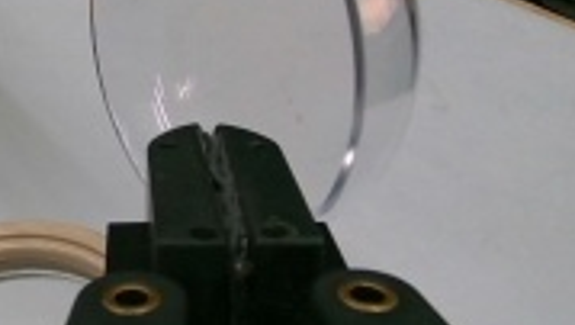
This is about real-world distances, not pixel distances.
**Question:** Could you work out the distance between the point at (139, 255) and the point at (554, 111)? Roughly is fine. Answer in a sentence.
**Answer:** My estimate is 329 mm.

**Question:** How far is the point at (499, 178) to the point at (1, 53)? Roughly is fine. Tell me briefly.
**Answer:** Roughly 267 mm.

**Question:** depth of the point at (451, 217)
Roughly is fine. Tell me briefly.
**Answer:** Around 313 mm.

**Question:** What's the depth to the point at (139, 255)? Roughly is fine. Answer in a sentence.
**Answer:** I'd estimate 87 mm.

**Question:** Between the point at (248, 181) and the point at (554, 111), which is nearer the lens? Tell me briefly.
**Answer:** The point at (248, 181), it seems.

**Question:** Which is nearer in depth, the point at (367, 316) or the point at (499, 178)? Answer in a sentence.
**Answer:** The nearer one is the point at (367, 316).

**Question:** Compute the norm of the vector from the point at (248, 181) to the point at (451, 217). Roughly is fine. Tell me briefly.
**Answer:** Roughly 235 mm in a straight line.

